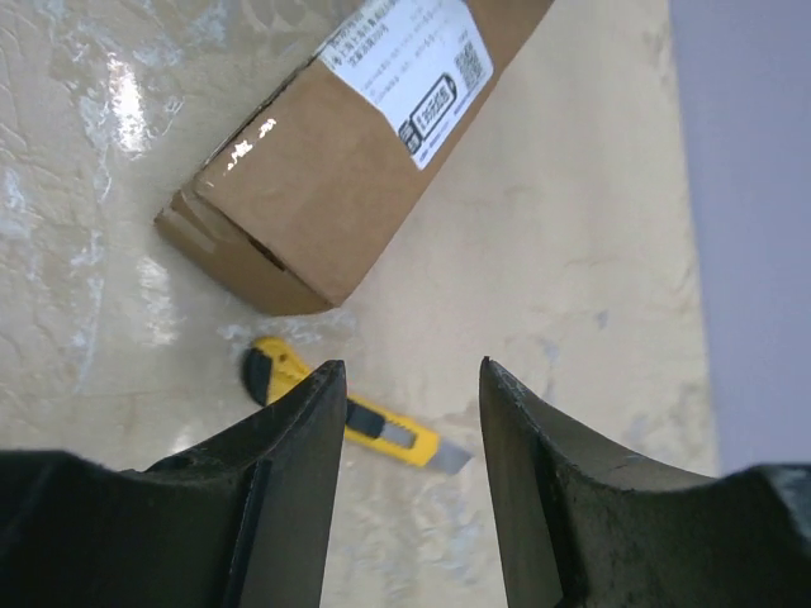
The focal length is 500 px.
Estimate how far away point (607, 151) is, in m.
0.430
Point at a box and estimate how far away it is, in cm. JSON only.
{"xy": [292, 212], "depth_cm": 17.9}
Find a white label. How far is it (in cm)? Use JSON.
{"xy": [412, 56], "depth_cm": 21.0}
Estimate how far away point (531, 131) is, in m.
0.374
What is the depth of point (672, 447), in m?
0.479
